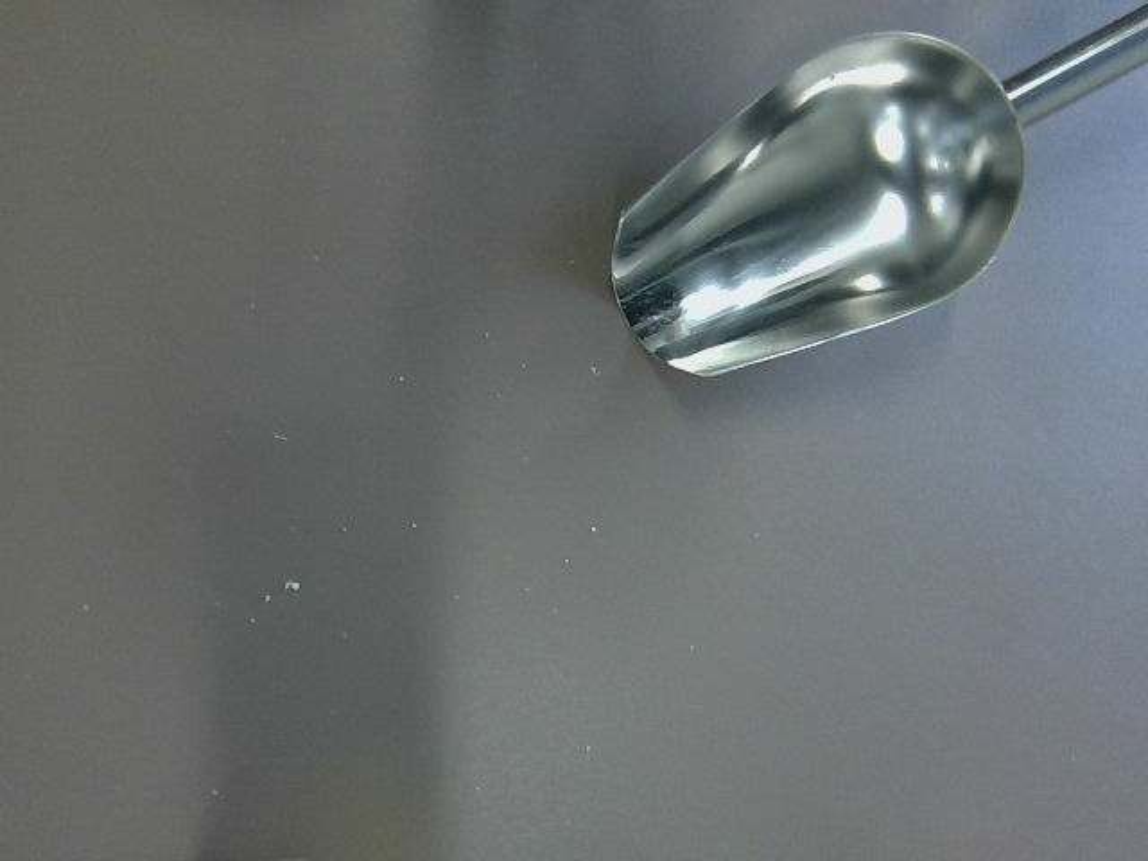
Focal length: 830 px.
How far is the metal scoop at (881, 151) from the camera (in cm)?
29.3
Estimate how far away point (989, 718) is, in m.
0.338
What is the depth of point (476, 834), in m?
0.329
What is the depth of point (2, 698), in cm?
31.9
